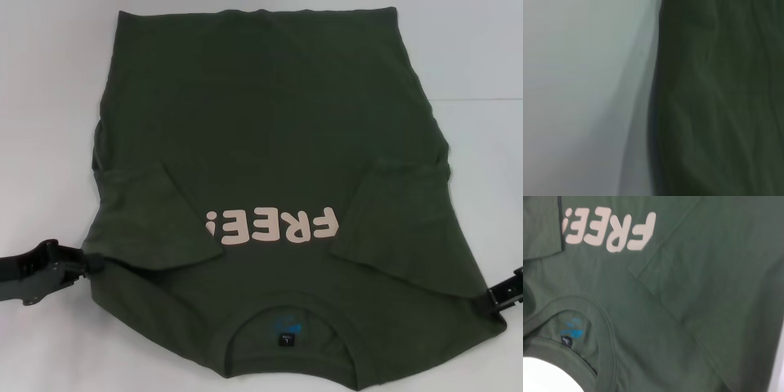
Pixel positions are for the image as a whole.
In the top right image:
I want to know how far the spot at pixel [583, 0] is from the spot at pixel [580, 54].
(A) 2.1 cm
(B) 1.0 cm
(A)
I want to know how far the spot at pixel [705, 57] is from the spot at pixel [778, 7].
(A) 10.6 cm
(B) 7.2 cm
(A)
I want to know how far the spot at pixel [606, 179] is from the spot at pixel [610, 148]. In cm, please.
1.1 cm
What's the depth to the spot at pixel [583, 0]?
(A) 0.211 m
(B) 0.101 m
(A)
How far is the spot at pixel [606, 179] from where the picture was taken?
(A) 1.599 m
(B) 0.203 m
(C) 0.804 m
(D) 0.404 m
(B)
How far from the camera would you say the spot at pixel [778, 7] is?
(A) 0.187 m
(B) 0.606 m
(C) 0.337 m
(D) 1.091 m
(C)
